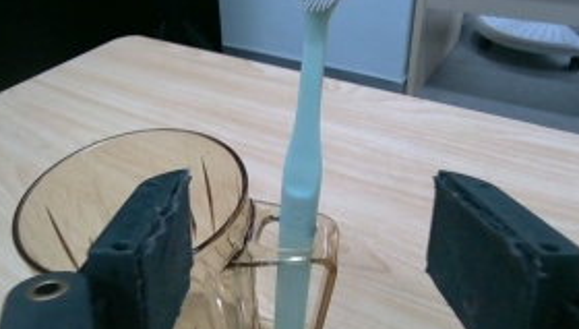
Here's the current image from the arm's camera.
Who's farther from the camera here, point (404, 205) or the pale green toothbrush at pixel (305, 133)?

point (404, 205)

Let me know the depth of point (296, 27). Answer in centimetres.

roughly 163.7 centimetres

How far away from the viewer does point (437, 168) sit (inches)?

roughly 12.3 inches

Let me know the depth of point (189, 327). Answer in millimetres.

roughly 145 millimetres

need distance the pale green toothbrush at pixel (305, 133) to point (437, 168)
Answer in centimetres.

roughly 20.4 centimetres

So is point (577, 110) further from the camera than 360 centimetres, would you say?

no

